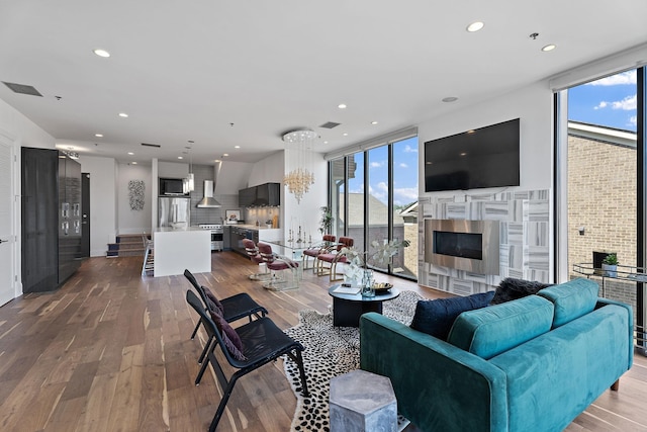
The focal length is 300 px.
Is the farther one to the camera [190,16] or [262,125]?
[262,125]

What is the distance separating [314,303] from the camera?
4.59m

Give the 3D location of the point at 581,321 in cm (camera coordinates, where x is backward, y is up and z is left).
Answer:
(-202, -71, -175)

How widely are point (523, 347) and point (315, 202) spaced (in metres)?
7.09

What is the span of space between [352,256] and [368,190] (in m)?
4.49

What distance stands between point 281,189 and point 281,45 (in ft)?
17.7

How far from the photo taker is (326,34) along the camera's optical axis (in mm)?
2846

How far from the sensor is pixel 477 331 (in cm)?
158

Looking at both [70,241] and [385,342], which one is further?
[70,241]

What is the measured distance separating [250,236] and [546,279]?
6950mm

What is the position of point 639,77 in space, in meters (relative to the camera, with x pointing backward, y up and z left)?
(-3.20, 1.48, -3.38)

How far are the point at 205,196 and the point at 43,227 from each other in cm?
534

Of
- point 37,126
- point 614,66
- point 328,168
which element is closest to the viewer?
point 614,66

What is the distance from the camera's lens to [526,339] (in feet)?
5.79

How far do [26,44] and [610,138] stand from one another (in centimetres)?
631

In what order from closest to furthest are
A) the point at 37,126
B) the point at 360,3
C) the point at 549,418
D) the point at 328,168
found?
the point at 549,418, the point at 360,3, the point at 37,126, the point at 328,168

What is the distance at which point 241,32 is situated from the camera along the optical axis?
2811 mm

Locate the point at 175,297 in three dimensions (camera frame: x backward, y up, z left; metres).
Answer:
(-4.93, -1.35, 2.44)

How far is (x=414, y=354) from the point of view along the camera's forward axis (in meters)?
1.75

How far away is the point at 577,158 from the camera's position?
3.70m

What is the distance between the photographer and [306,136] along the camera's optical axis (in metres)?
6.29

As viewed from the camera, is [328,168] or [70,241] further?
[328,168]

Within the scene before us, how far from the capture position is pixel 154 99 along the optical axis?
176 inches
